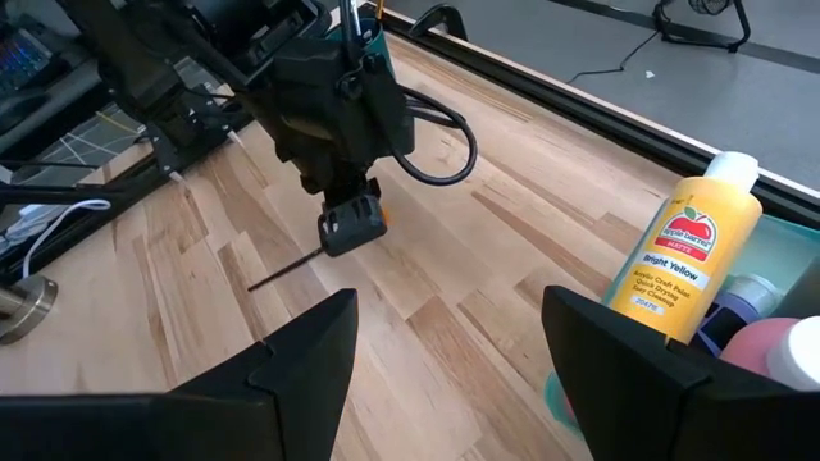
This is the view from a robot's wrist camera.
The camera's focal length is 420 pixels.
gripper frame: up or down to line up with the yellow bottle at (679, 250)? Down.
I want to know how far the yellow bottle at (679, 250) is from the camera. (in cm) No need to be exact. 24 centimeters.
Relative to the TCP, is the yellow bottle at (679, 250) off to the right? Yes.
